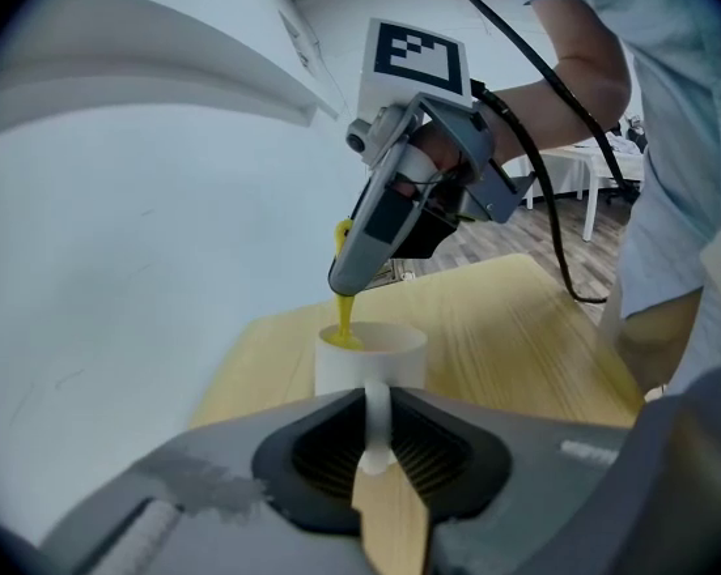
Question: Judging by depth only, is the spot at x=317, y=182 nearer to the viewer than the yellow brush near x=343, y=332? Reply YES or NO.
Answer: NO

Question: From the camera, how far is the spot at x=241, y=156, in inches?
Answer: 20.5 in

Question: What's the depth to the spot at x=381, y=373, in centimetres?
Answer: 10.3 cm

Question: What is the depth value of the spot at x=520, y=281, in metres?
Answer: 0.237 m

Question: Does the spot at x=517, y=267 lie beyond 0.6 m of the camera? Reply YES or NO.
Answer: NO

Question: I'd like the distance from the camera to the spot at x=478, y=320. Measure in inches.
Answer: 8.7 in

